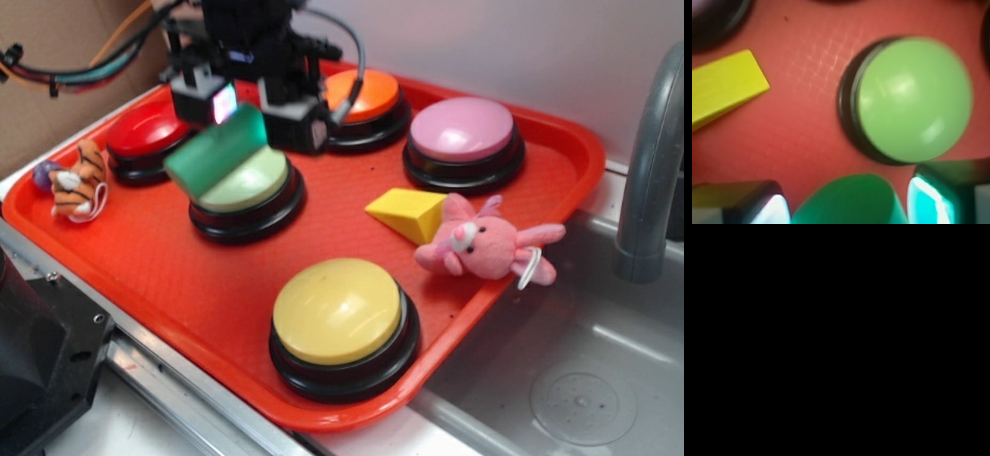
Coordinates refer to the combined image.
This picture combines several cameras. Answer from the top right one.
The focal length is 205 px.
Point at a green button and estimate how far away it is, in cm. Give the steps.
Location: (913, 96)
Edge pixels: (914, 38), (914, 162)
Apparent span = 162 − 38 = 124 px
Physical span ≈ 7.1 cm
Distance from the camera = focal length × physical span ÷ apparent span = 205 × 7.1 ÷ 124 = 11.7 cm
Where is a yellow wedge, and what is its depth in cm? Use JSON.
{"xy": [713, 88], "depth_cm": 12.0}
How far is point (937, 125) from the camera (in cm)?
11.6
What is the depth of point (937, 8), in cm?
14.9
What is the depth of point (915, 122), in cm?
11.4
